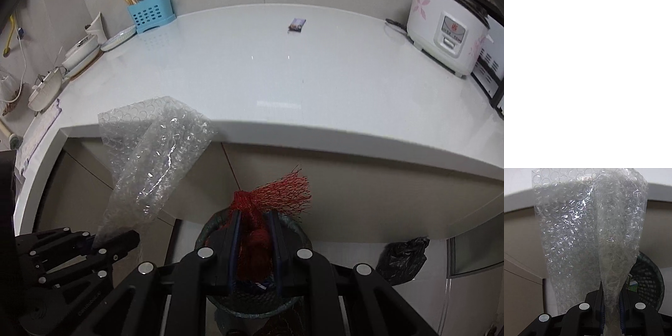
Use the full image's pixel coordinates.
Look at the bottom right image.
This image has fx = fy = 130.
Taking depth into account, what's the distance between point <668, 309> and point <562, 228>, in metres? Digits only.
1.036

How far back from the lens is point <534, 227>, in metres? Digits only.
0.301

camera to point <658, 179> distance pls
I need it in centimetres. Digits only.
15.0

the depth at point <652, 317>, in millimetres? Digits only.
60

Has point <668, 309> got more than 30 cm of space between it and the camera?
yes

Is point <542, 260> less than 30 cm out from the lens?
no

